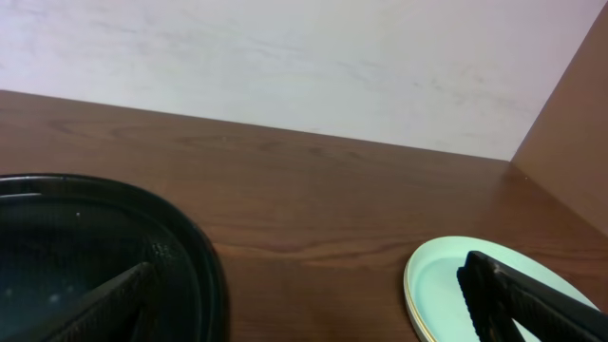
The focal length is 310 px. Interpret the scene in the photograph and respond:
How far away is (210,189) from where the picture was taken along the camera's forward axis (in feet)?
1.313

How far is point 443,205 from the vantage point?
0.472 meters

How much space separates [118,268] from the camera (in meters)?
0.275

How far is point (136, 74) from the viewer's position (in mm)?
538

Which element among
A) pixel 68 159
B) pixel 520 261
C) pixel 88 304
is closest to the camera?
pixel 88 304

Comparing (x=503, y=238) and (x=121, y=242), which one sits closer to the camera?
(x=121, y=242)

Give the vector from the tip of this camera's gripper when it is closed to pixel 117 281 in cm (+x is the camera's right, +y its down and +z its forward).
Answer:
(-4.7, -0.6, -1.6)

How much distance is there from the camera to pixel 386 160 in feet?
1.871

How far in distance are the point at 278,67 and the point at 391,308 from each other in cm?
42.3

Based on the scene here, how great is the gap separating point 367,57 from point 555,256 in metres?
0.413

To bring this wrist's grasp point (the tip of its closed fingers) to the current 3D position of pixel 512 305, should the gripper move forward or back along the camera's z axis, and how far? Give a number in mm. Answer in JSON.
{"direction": "back", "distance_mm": 22}

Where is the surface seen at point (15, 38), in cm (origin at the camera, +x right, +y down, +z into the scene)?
(-46.6, -21.4, 50.0)

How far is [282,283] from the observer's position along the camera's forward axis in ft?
0.972

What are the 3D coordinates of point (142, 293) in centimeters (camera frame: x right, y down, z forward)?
(-4.5, 3.5, 8.7)

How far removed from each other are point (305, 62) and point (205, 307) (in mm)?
431

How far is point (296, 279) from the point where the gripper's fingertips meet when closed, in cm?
22.2

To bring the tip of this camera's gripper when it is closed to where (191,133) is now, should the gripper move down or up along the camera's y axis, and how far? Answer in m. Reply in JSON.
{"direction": "up", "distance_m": 0.096}

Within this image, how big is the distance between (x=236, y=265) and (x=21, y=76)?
0.542 metres

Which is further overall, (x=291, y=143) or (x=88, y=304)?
(x=291, y=143)

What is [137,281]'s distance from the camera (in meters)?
0.085

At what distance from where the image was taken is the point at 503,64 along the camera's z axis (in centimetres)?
57.6

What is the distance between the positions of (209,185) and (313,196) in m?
0.141

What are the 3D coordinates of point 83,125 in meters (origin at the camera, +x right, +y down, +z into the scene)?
(-0.344, -0.069, 0.482)

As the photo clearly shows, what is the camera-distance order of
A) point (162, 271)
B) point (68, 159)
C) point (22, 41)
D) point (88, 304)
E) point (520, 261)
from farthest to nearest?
point (22, 41), point (68, 159), point (520, 261), point (162, 271), point (88, 304)

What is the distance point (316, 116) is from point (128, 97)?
348 mm

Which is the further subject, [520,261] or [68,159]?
[68,159]

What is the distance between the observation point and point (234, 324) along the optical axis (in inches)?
9.94
